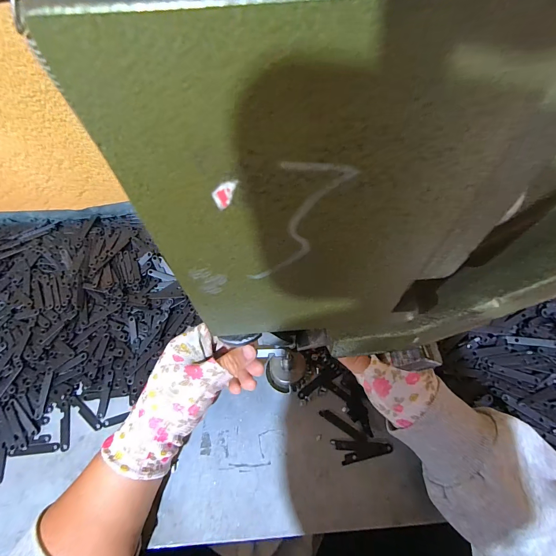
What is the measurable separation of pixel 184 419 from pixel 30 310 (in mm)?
269

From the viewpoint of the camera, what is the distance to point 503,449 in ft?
0.79

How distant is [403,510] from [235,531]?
0.522 feet

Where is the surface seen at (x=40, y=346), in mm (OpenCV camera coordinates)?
(-279, 81, 363)

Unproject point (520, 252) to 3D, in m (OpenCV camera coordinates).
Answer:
(0.098, -0.010, 0.125)

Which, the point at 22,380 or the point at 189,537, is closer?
the point at 189,537

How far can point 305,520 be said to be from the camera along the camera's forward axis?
0.29m

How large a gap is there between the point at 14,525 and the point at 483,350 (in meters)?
0.51

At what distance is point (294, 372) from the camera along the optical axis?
1.138ft

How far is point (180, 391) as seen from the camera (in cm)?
26.1

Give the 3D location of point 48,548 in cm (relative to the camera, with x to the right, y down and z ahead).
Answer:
(-16.7, 19.7, 22.5)

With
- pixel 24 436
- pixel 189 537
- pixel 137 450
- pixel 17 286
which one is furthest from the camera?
pixel 17 286

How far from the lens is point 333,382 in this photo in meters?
0.35

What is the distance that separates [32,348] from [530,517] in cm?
49.6

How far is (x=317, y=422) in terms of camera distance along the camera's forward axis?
331 millimetres

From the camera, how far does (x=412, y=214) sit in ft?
0.25

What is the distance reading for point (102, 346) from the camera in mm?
365

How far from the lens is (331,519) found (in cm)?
29.2

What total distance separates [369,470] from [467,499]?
0.10m

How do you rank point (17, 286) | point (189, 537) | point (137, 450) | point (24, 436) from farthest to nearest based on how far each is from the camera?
1. point (17, 286)
2. point (24, 436)
3. point (189, 537)
4. point (137, 450)

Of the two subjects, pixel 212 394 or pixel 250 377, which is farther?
pixel 250 377

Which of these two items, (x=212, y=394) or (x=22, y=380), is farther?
(x=22, y=380)

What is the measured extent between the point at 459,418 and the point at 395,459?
0.315 feet
